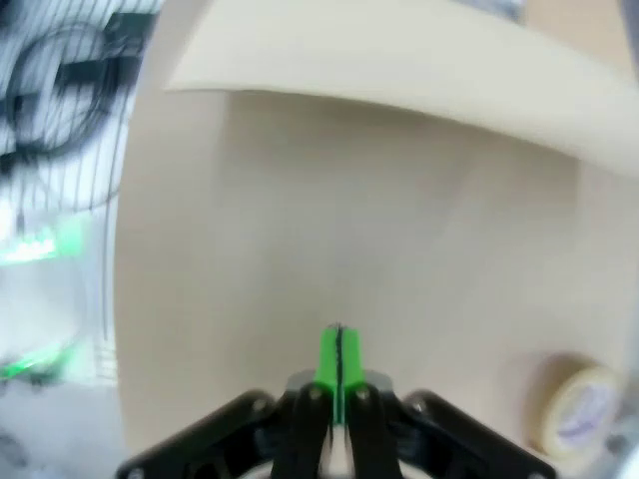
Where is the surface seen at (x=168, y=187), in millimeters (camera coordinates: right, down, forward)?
(-130, -51, 288)

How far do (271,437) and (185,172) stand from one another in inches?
9.67

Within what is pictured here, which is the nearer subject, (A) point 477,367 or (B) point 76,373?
(A) point 477,367

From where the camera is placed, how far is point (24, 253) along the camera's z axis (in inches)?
13.69

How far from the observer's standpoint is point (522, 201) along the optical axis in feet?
1.00

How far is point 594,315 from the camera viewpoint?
31.7 cm

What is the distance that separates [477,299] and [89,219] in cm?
48.3

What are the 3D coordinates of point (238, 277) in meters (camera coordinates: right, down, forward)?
(-0.069, 0.026, 0.297)

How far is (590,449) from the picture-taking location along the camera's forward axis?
334mm

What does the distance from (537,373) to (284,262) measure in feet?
0.94

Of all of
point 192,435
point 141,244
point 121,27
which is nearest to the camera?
point 192,435

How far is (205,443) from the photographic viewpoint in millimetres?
81

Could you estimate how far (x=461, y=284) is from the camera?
307mm

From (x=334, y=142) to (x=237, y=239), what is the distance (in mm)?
114

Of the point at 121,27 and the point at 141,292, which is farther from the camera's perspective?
the point at 121,27

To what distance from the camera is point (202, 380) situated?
0.30 metres

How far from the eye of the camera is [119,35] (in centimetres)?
39.7

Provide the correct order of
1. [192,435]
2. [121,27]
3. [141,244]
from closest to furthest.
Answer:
[192,435] < [141,244] < [121,27]

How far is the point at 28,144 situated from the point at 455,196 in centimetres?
57.9

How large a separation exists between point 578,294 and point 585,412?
0.425ft

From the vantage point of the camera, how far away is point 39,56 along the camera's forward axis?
38.9cm

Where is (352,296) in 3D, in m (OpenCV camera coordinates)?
(0.027, 0.042, 0.303)
